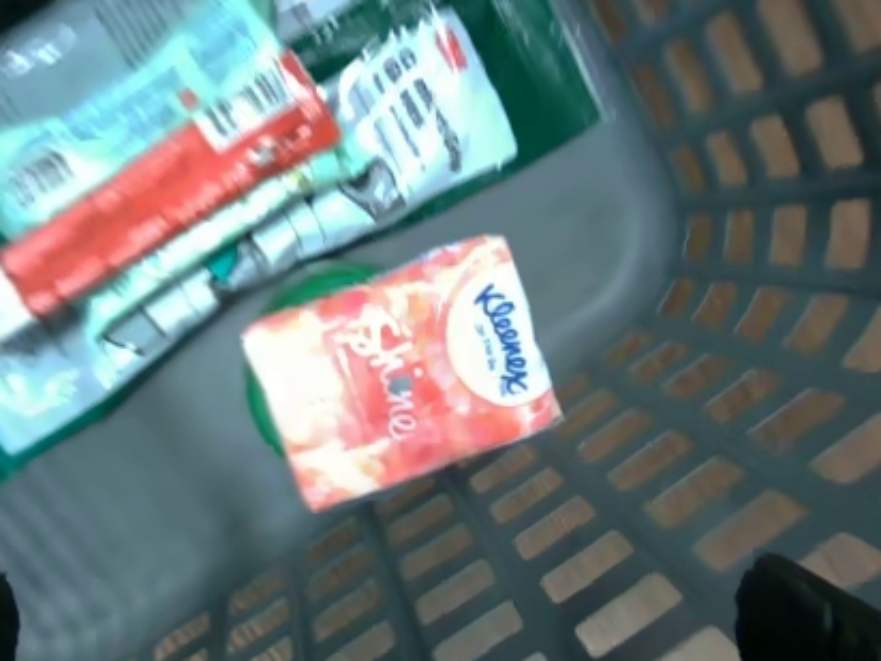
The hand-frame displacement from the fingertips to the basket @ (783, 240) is 13.7cm right, 0.4cm up and 15.4cm forward.
